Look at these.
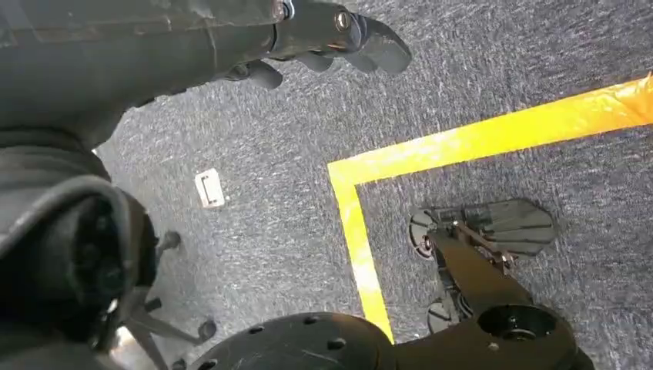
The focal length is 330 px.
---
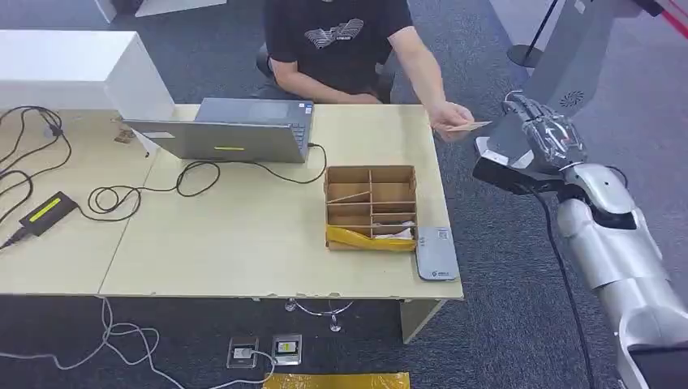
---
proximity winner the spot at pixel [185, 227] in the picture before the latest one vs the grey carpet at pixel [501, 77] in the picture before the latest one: the grey carpet at pixel [501, 77] in the picture before the latest one
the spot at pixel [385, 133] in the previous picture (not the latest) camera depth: 56.0 centimetres
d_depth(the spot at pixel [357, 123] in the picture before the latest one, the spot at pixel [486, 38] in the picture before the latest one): 13.3 centimetres
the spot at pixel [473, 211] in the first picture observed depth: 49.2 centimetres
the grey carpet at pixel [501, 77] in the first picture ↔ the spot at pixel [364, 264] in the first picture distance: 38.4 centimetres
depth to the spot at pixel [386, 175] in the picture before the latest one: 56.9 centimetres
